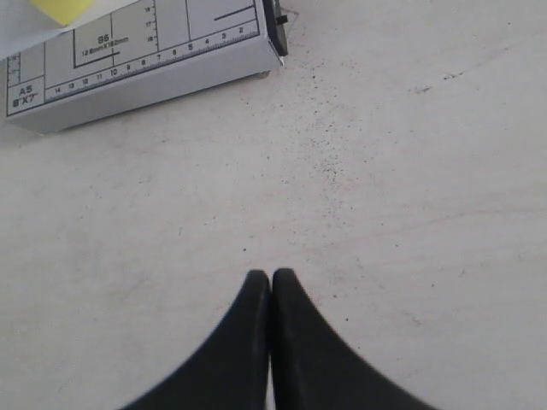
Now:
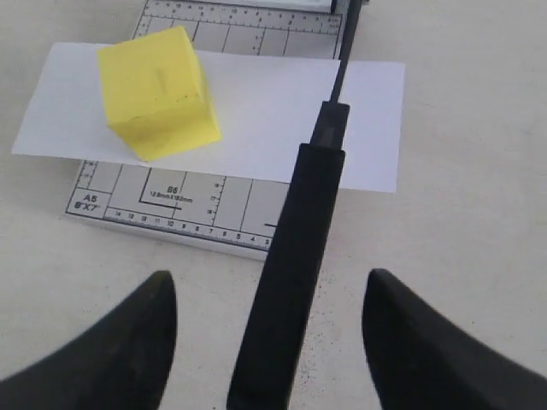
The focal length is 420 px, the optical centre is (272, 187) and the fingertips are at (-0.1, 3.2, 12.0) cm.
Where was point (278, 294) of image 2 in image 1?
out of view
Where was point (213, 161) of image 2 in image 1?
out of view
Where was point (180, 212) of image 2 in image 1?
[120, 55]
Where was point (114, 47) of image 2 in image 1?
out of view
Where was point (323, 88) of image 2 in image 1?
out of view
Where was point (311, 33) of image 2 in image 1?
out of view
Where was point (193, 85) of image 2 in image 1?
out of view
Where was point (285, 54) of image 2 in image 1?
out of view
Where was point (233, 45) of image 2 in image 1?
out of view
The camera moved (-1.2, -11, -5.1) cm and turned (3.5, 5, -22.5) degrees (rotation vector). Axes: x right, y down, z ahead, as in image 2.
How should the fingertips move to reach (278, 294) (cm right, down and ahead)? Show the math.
Match in image 1: out of view, so can't triangulate
Estimated depth: about 11.8 cm
Right of the camera = (x - centre x) * depth / focal length = (278 - 272) * 11.8 / 420 = 0.2 cm
Down from the camera = (y - centre y) * depth / focal length = (294 - 187) * 11.8 / 420 = 3.0 cm
Offset = (right, down, depth) - fingertips = (0.2, 3.0, 11.8) - (-0.1, 3.2, 12.0) = (0.3, -0.2, -0.2) cm
Is that point where the fingertips would close? yes
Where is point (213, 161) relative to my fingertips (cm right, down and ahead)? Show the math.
Match in image 1: out of view, so can't triangulate
Estimated depth: about 30.3 cm
Right of the camera = (x - centre x) * depth / focal length = (213 - 272) * 30.3 / 420 = -4.3 cm
Down from the camera = (y - centre y) * depth / focal length = (161 - 187) * 30.3 / 420 = -1.9 cm
Offset = (right, down, depth) - fingertips = (-4.3, -1.9, 30.3) - (-0.1, 3.2, 12.0) = (-4.2, -5.1, 18.3) cm
Is that point where the fingertips would close? no
